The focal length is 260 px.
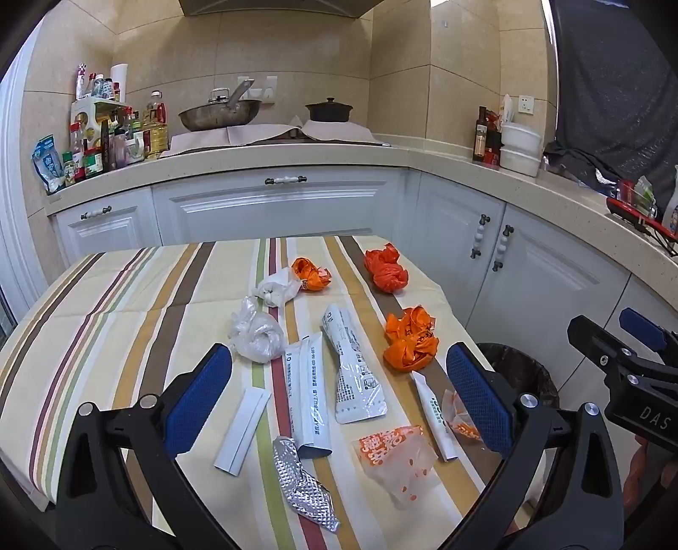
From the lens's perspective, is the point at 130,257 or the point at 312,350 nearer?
the point at 312,350

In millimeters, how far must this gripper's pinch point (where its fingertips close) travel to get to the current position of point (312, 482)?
111

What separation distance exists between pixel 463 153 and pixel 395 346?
100.5 cm

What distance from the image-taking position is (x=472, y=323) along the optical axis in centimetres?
66.6

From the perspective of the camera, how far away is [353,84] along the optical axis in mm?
1085

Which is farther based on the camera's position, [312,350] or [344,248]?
[344,248]

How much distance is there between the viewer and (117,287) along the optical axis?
0.331 metres

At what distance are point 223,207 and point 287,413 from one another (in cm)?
62.5

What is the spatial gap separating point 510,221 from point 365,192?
459 mm

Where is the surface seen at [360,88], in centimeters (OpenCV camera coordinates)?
(10.8, -96.4, 110.6)

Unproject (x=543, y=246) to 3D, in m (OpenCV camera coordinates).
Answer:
(0.430, -0.059, 0.429)

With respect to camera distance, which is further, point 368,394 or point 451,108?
point 451,108

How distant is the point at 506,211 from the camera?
20.02 inches

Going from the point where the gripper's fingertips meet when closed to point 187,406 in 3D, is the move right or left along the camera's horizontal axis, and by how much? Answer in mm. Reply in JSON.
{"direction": "left", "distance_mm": 49}

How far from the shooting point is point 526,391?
1.427 ft

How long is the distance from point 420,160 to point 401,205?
0.190 meters

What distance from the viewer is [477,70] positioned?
750mm

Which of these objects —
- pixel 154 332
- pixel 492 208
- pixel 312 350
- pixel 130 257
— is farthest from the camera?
pixel 492 208

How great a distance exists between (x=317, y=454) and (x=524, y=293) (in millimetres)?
558

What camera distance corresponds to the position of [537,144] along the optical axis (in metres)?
0.691

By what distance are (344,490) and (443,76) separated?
1.162m

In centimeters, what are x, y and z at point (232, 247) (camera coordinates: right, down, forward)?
(-20.7, -5.0, 47.3)

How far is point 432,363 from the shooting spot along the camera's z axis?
25.3 cm

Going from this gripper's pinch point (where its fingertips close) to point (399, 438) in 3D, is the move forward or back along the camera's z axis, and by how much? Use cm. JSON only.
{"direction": "forward", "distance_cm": 4.4}

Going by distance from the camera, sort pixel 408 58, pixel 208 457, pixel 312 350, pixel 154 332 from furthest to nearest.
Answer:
1. pixel 408 58
2. pixel 154 332
3. pixel 312 350
4. pixel 208 457

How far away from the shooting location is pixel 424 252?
0.827m

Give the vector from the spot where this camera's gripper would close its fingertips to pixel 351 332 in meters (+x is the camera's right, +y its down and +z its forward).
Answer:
(0.012, 0.024, 0.129)
